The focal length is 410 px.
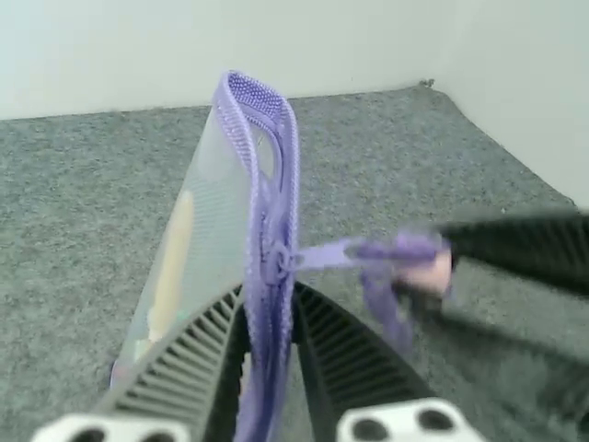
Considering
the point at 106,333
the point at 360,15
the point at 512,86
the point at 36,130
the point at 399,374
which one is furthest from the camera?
the point at 512,86

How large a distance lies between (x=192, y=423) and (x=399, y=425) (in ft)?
0.12

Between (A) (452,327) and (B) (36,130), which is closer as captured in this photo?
(A) (452,327)

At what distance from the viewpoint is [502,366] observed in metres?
0.11

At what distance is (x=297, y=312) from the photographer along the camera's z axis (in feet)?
0.39

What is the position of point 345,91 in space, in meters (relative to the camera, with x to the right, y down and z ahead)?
(0.079, -0.196, 0.631)

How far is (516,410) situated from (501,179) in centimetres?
53.9

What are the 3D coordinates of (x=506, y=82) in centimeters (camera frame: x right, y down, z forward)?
(30.6, -19.9, 59.9)

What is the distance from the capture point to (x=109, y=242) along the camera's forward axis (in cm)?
34.2

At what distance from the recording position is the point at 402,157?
1.827 ft

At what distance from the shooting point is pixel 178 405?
80 millimetres

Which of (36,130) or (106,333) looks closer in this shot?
(106,333)

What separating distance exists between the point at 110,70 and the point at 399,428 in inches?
17.88

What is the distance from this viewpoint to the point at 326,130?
0.56 metres

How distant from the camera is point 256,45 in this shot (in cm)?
49.8

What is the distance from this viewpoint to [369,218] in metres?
0.46

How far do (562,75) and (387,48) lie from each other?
0.23 metres
